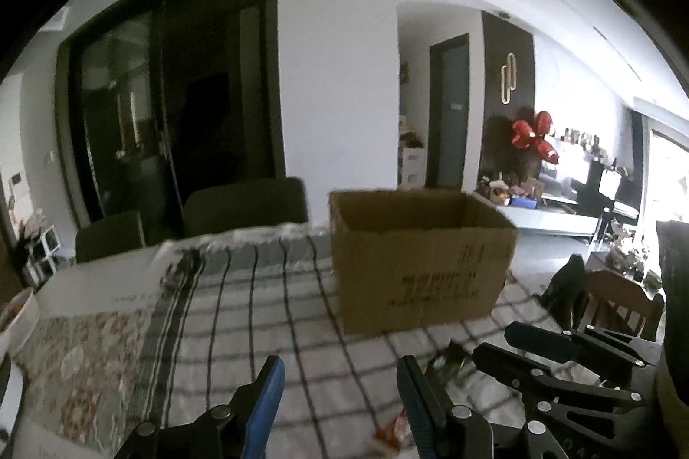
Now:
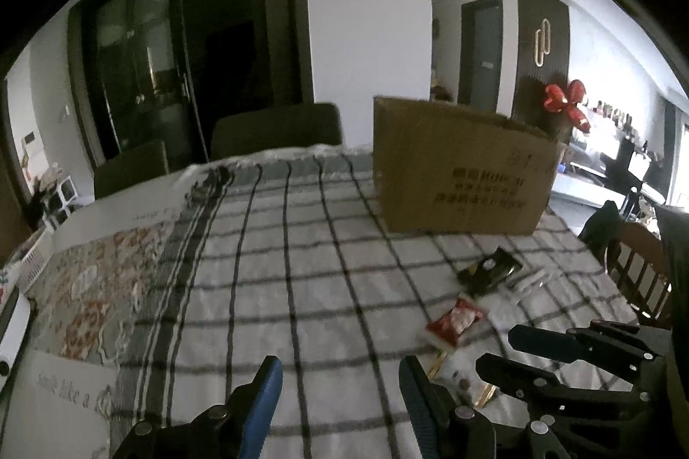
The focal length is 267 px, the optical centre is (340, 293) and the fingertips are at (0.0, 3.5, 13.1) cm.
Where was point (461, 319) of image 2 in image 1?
[404, 428]
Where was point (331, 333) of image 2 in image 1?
[291, 440]
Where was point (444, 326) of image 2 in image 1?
[387, 436]
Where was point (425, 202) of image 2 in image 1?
[377, 309]
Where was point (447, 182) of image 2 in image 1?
[397, 290]
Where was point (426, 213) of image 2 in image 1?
[380, 316]
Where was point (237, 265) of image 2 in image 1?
[209, 371]
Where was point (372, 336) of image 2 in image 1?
[327, 444]
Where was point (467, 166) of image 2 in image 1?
[416, 272]
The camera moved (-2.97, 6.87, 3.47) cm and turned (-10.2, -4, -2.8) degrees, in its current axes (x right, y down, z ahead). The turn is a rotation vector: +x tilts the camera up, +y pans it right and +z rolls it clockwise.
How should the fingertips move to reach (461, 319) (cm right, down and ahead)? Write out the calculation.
Match in image 1: (404, 428)
Lens distortion: too large to triangulate
Estimated depth ≈ 20.8 cm
Right of the camera ≈ 10.2 cm
Down from the camera ≈ 2.2 cm
Offset = (right, down, depth) - fingertips = (10.2, 2.2, 20.8) - (0.0, 3.5, 13.1) = (10.2, -1.3, 7.7) cm
Would the fingertips close on that exact spot? no
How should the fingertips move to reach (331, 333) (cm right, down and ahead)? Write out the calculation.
Match in image 1: (291, 440)
Lens distortion: too large to triangulate
Estimated depth ≈ 22.6 cm
Right of the camera = (x - centre x) · depth / focal length = (331 - 340) · 22.6 / 267 = -0.8 cm
Down from the camera = (y - centre y) · depth / focal length = (333 - 293) · 22.6 / 267 = 3.4 cm
Offset = (right, down, depth) - fingertips = (-0.8, 3.4, 22.6) - (0.0, 3.5, 13.1) = (-0.8, -0.1, 9.5) cm
Would the fingertips close on that exact spot? no
